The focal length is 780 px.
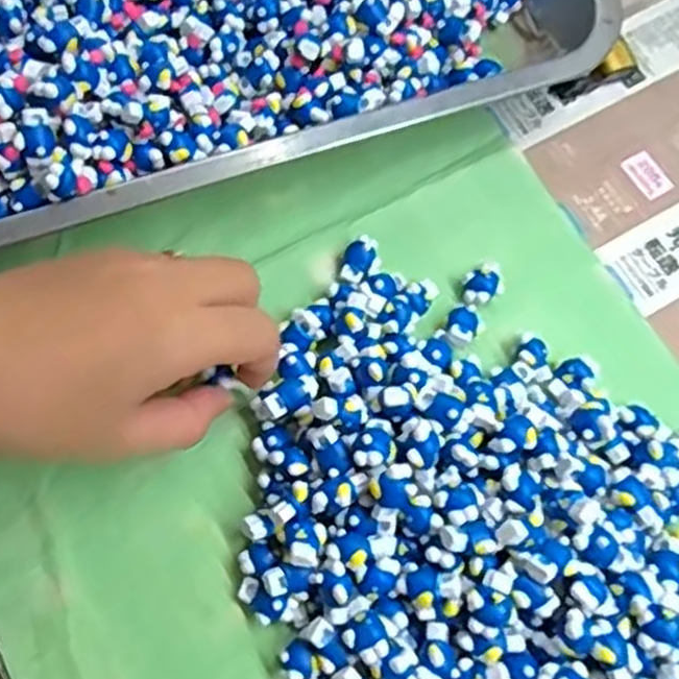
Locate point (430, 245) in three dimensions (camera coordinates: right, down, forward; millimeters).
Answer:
(38, -42, 358)

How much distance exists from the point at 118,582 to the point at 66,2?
9.68 inches

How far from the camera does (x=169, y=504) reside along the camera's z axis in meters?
0.30

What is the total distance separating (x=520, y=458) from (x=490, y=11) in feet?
0.71

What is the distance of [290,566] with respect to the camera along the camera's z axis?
285 mm

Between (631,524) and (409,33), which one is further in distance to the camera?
(409,33)

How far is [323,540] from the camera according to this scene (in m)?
0.29

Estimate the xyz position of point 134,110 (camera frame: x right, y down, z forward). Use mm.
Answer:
(-81, -90, 295)

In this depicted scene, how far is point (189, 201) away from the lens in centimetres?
33.2

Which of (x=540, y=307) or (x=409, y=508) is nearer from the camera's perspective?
(x=409, y=508)

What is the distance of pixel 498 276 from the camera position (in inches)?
13.77

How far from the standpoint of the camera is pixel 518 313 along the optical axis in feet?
1.17

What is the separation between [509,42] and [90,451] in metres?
0.29

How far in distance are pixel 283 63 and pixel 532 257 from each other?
14.2 centimetres

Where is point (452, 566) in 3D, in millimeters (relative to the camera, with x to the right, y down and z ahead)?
(38, 81, 288)

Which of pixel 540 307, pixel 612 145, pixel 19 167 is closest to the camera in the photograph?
pixel 19 167

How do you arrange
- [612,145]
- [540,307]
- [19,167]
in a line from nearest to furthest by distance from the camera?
[19,167] → [540,307] → [612,145]

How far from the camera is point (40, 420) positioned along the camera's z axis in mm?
233

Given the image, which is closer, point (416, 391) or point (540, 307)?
point (416, 391)

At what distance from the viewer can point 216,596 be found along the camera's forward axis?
294mm

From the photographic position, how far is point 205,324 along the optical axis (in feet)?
0.79

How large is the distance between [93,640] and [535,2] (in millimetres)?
357

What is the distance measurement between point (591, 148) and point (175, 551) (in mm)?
270
